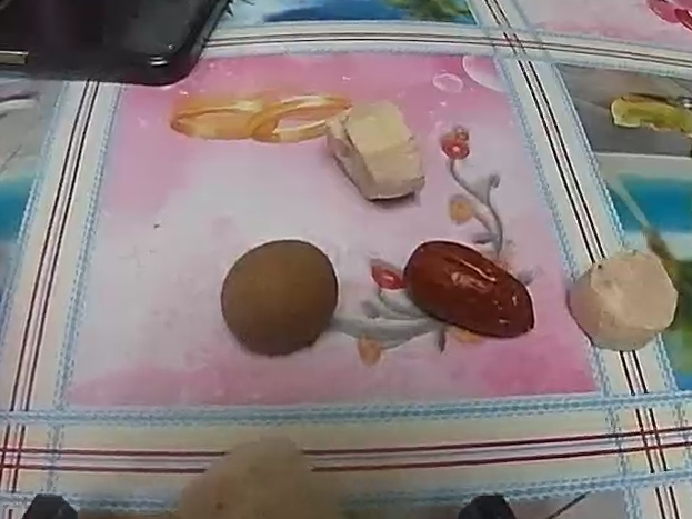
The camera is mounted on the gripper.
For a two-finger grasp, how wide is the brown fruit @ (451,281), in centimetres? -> 1.7 cm wide.
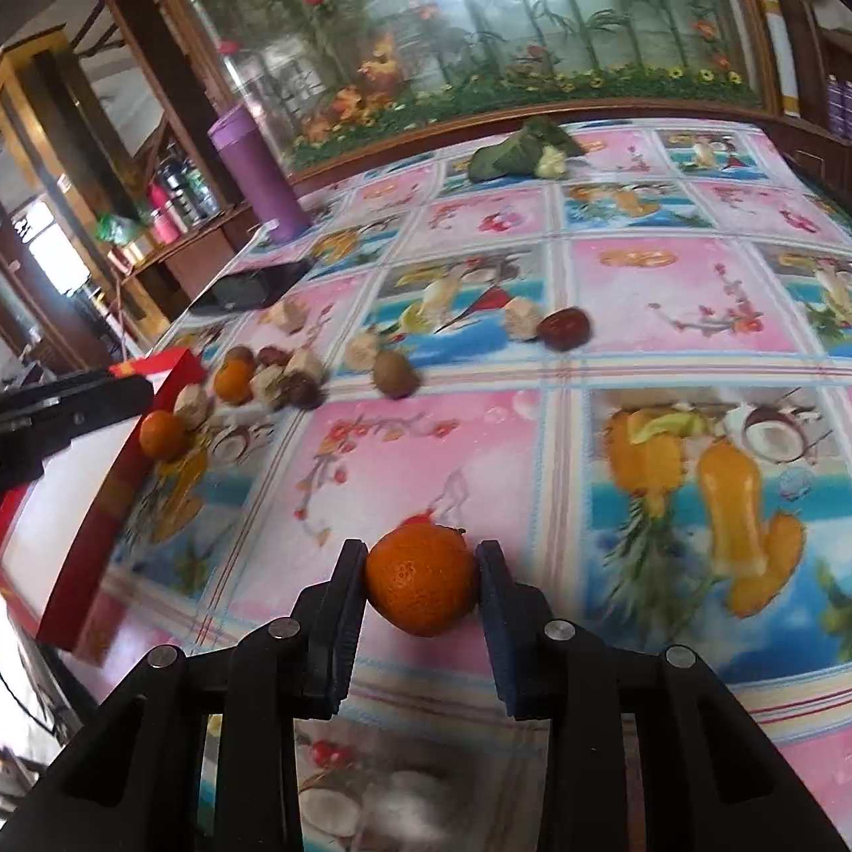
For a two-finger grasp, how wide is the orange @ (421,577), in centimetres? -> 2.9 cm wide.
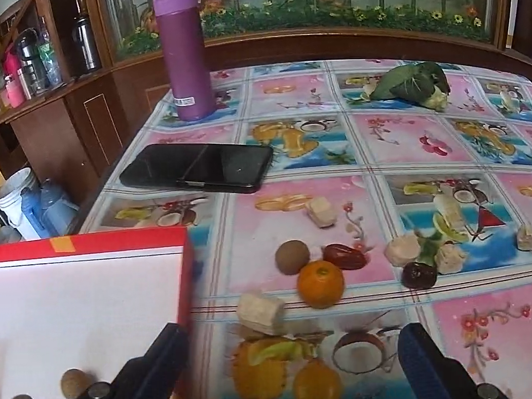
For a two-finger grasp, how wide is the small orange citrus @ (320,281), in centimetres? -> 3.0 cm wide.
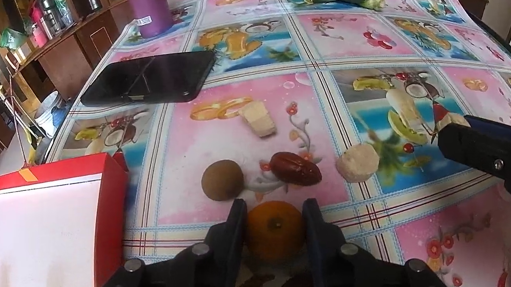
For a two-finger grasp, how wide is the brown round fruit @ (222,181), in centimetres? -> 2.5 cm wide.
